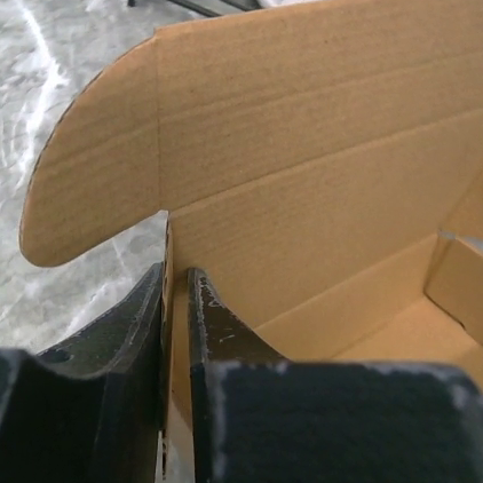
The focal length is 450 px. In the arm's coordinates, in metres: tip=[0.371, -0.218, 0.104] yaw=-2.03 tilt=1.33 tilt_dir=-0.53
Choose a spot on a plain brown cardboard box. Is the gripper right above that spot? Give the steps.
Plain brown cardboard box: pixel (311, 140)
Spot straight below the gripper: (179, 277)
Gap right in the image: about 0.032 m
Gap up in the image: about 0.037 m
Image right, in the arm's axes = (cos(yaw), sin(yaw)) = (cos(-2.03), sin(-2.03)) = (-0.443, -0.896)
Image up, in the arm's axes = (-sin(yaw), cos(yaw)) = (0.896, -0.443)
Move = gap right * image right + gap up * image up = 0.032 * (-0.443, -0.896) + 0.037 * (0.896, -0.443) = (0.019, -0.045) m
New position = tip + move = (0.371, -0.218) + (0.019, -0.045) = (0.390, -0.263) m
Length of the move = sqrt(0.019^2 + (-0.045)^2) = 0.049 m
Lined up (within 0.02 m)? 0.049 >= 0.02, so no
